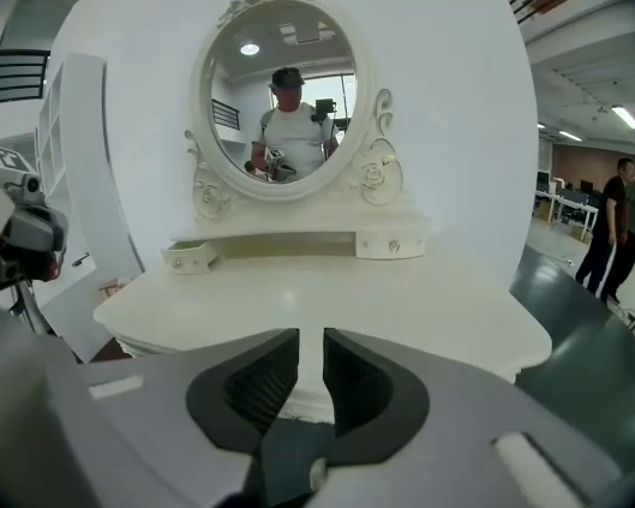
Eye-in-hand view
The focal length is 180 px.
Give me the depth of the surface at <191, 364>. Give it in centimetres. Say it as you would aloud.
six centimetres
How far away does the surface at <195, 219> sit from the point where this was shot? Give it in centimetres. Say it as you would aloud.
fifty-eight centimetres
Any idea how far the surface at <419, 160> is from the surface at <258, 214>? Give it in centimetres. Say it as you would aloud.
fifty-one centimetres
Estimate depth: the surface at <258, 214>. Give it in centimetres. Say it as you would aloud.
fifty-five centimetres
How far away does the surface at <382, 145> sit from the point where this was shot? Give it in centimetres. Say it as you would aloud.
forty-three centimetres
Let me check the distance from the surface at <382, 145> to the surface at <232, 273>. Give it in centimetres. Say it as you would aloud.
fifty-three centimetres
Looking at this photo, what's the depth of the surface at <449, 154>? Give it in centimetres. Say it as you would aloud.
forty-two centimetres
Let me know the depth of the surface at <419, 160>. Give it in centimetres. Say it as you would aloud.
forty-four centimetres
